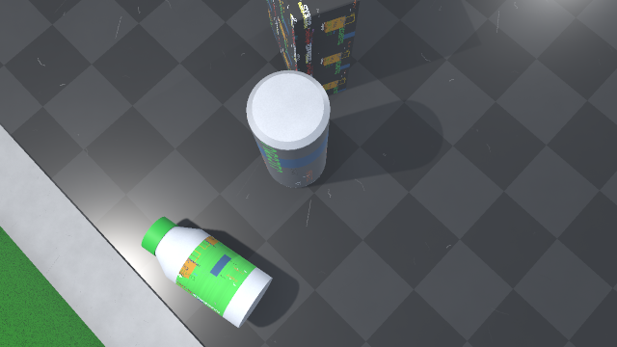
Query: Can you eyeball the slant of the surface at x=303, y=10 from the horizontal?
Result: 0°
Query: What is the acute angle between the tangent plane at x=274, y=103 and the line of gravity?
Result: 90°
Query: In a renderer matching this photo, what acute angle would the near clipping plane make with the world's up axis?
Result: 78°
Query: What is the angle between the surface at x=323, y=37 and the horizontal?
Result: 90°
